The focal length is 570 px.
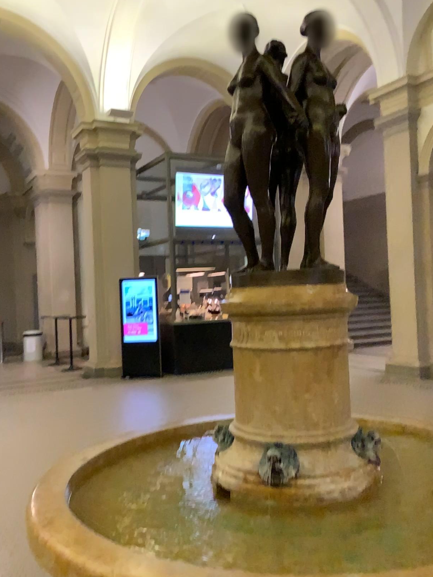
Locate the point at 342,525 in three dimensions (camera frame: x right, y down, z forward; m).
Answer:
(0.43, 0.81, 1.96)

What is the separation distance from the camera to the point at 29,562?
3267 millimetres

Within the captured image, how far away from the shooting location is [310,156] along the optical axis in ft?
6.88

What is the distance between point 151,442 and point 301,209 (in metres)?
1.41

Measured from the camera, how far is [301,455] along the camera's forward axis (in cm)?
200

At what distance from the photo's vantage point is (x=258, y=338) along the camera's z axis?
81.2 inches

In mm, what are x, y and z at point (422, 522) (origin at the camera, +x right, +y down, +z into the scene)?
(703, 800, 1954)

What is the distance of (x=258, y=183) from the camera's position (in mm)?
2082

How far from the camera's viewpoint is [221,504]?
2117 millimetres

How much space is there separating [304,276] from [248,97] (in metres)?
0.73

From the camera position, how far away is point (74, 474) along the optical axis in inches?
91.6

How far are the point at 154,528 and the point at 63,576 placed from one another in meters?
0.50

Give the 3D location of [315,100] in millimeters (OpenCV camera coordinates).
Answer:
(371, -707, 2122)

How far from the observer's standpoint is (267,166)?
2069mm

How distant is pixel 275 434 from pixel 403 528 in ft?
1.72

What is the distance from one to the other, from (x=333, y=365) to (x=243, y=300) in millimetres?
405

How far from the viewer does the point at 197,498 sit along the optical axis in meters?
2.19
